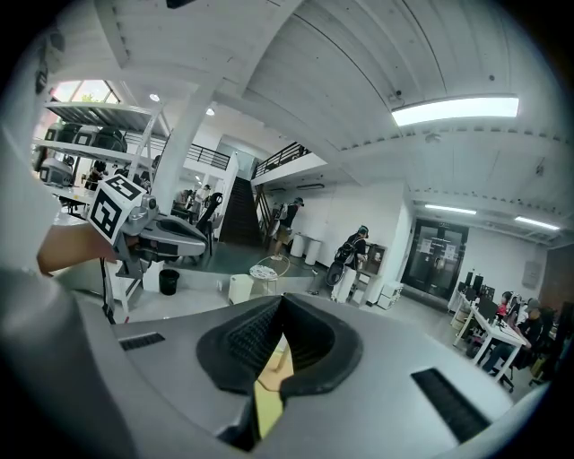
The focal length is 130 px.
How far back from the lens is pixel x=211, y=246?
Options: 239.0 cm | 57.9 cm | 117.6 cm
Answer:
239.0 cm
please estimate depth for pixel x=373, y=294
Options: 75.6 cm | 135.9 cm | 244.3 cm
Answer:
244.3 cm
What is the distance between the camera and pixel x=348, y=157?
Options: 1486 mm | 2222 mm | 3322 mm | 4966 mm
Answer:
2222 mm
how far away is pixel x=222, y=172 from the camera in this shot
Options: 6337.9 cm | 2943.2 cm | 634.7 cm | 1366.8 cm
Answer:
634.7 cm
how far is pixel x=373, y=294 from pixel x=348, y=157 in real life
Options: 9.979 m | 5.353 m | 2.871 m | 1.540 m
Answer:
2.871 m
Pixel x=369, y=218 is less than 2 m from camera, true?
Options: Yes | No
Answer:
No
